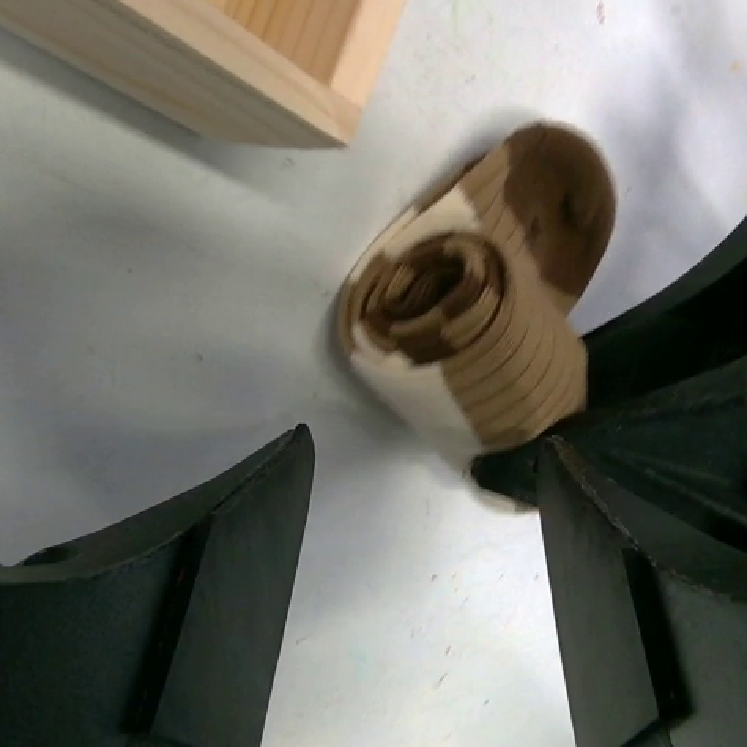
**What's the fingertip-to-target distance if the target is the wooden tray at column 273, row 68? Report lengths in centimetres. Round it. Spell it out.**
Nine centimetres

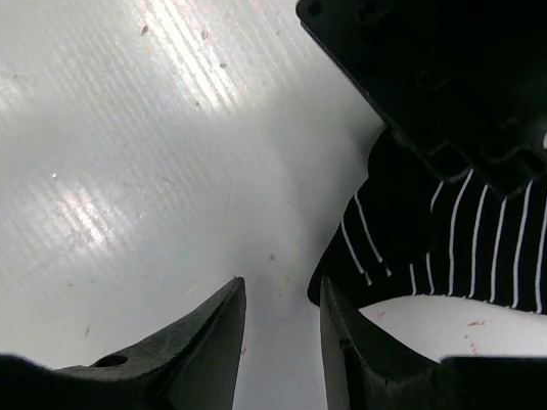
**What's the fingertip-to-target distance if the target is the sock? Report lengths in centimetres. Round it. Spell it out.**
Thirteen centimetres

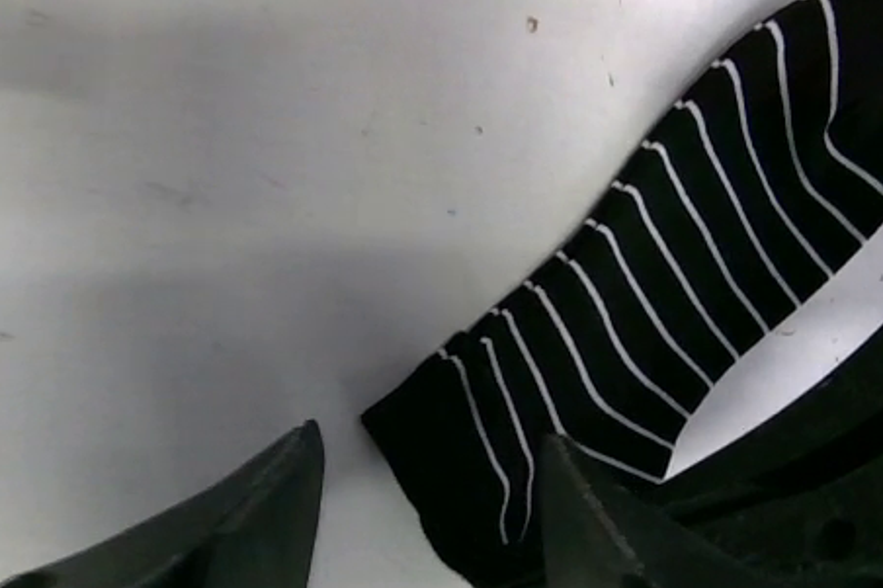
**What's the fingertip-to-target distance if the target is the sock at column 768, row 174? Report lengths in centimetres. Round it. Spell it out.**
Eleven centimetres

